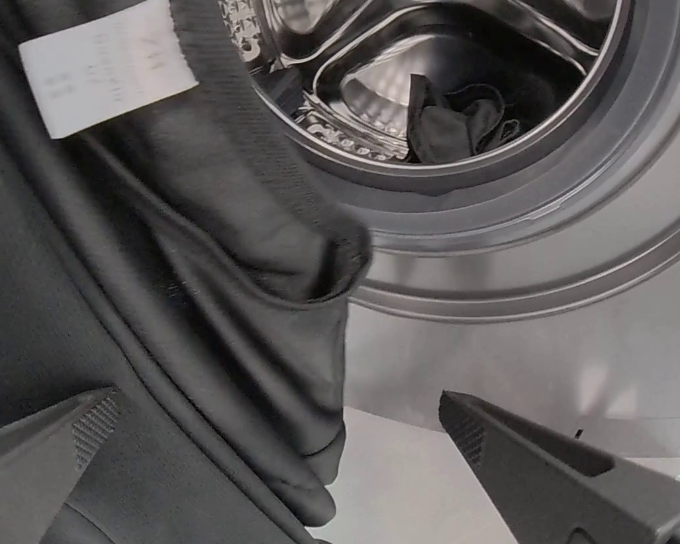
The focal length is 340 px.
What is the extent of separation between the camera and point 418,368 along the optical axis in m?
0.342

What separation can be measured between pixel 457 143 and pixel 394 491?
37.6 cm

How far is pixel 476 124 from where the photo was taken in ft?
0.951

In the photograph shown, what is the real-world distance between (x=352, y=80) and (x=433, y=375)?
0.408 meters

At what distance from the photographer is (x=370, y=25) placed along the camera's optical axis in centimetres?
37.8

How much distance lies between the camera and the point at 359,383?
41.4cm

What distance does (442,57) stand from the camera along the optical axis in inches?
15.21

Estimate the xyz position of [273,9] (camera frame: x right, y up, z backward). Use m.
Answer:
(-0.083, 0.380, -0.405)

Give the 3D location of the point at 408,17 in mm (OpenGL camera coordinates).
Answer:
(98, 304, -354)

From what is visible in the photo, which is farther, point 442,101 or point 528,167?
point 442,101

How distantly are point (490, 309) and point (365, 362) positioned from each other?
16.3cm

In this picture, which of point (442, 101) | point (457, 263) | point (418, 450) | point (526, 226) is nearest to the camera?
point (526, 226)

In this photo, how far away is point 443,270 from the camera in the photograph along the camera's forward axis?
0.261 meters

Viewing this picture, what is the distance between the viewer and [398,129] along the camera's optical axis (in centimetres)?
49.7

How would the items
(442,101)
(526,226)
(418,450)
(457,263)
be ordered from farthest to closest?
(418,450)
(442,101)
(457,263)
(526,226)

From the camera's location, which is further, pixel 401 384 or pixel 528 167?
pixel 401 384

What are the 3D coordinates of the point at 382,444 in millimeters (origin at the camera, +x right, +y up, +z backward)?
(58, -215, -420)

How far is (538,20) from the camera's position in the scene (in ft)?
1.019

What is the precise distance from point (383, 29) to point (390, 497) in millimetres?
563

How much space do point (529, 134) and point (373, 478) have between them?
1.273 feet

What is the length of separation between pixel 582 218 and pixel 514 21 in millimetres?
291

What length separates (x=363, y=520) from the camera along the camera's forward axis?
35.2 cm
